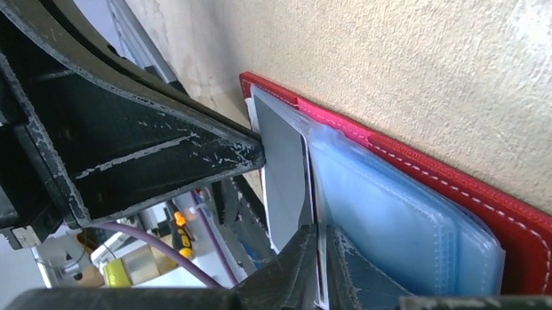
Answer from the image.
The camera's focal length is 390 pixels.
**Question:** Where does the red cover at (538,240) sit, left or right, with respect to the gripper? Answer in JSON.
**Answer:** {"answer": "right"}

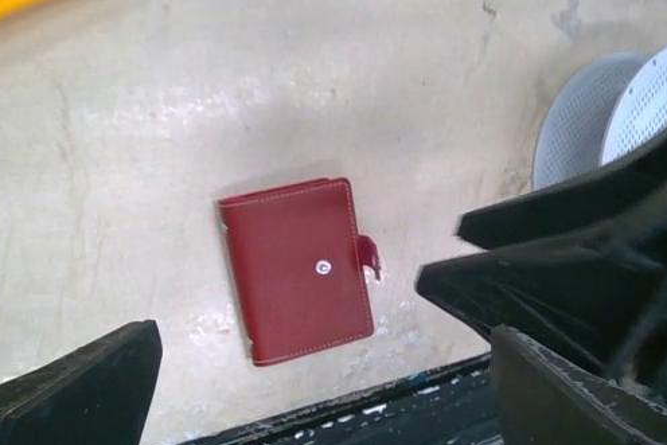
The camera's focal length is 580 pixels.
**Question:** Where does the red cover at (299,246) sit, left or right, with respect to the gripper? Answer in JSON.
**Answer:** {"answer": "left"}

